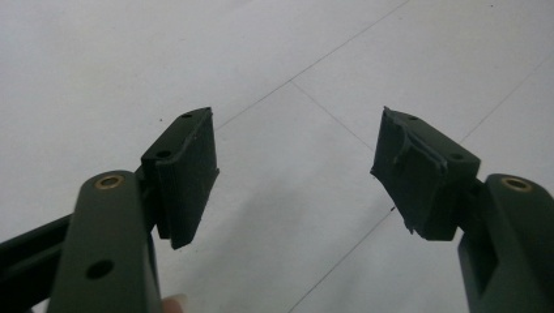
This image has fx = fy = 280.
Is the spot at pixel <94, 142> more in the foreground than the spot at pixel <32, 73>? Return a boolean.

true

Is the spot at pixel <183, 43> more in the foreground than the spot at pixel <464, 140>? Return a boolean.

false

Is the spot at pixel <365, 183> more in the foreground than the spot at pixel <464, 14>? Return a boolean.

true

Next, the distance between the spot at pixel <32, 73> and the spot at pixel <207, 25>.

4.6 in

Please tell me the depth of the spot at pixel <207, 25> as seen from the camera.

7.7 in

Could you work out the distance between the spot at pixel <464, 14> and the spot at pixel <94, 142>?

9.7 in

